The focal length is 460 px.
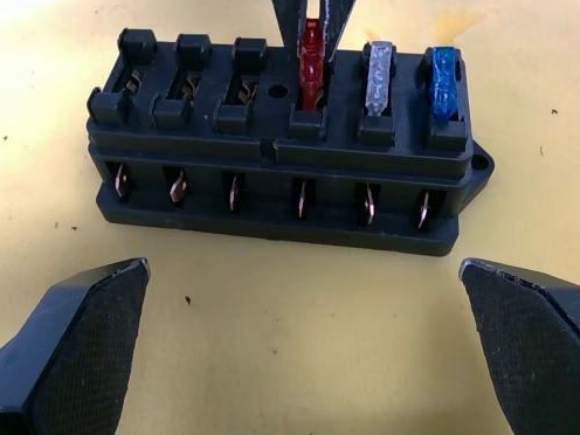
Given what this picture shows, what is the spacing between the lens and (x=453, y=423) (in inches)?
3.80

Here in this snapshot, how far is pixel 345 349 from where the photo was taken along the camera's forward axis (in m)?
0.107

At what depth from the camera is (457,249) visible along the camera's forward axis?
4.76 inches

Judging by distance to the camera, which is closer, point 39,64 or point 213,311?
point 213,311

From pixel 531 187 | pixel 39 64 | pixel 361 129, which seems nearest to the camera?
pixel 361 129

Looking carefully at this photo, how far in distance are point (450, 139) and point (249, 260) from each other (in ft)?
0.186

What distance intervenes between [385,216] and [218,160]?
0.044 meters

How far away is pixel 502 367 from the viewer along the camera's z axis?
8.7cm

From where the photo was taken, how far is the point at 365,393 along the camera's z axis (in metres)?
0.101

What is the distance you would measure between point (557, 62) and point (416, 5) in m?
0.054

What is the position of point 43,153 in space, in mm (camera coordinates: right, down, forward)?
(-79, -21, 143)

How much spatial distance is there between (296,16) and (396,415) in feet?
0.295

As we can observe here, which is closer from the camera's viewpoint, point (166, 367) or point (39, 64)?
point (166, 367)

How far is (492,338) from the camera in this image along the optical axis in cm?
9.0

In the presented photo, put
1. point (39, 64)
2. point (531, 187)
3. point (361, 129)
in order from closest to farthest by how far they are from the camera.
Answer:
point (361, 129) → point (531, 187) → point (39, 64)

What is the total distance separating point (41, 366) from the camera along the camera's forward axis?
0.190 ft

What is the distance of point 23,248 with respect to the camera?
0.123m

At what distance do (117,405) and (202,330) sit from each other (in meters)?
0.031

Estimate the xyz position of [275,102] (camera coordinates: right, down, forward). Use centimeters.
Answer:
(-0.4, -2.8, 11.5)

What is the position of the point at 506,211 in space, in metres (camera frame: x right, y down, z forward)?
(0.057, -0.002, 0.126)

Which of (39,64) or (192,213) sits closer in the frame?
(192,213)

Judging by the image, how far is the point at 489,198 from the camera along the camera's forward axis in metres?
0.129

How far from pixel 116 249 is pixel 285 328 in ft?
0.170
